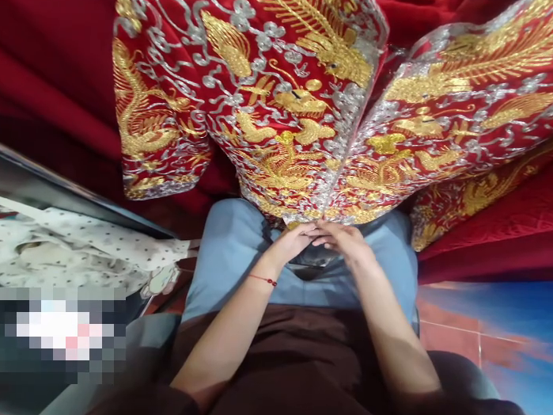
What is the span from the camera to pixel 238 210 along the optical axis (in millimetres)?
582

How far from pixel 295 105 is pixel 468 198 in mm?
327

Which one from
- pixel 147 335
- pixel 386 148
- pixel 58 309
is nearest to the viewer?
pixel 386 148

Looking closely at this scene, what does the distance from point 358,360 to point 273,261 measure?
0.223 metres

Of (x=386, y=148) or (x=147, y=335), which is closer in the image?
(x=386, y=148)

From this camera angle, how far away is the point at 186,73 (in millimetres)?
219

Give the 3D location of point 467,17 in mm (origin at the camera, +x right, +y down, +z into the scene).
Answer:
(123, -162, 128)

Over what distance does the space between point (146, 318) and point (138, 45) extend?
486mm

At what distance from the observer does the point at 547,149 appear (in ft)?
0.759

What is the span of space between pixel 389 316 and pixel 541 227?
0.233 m

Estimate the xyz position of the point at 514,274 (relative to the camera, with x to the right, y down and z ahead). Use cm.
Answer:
(33.8, 12.6, 32.8)

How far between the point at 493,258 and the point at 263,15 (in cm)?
43.5

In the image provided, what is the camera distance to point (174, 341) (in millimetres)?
448

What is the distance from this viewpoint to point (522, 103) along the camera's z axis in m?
0.161

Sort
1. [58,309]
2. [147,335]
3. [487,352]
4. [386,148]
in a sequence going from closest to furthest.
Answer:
[386,148] < [147,335] < [58,309] < [487,352]

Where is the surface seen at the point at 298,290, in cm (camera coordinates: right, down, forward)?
(4.2, 19.3, 46.9)

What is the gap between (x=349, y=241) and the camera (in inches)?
15.29

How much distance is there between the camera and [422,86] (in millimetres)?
163

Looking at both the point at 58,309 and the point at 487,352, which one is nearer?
the point at 58,309

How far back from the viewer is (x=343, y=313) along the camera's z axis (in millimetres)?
438

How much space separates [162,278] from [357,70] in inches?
24.12

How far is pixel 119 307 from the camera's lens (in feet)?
1.903
